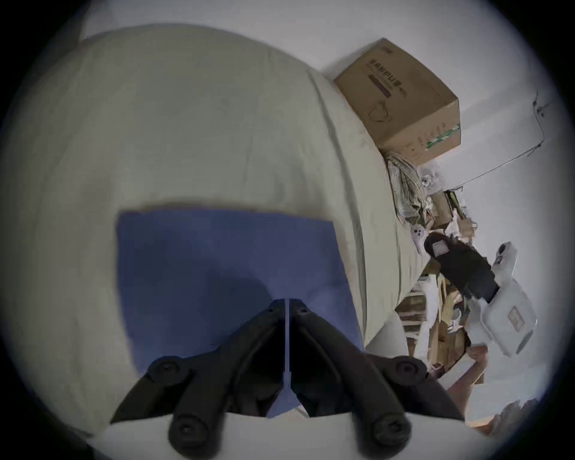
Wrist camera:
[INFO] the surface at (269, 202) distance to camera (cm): 20.4
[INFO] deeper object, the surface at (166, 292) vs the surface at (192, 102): surface at (192, 102)
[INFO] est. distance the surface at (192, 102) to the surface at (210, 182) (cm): 14.9
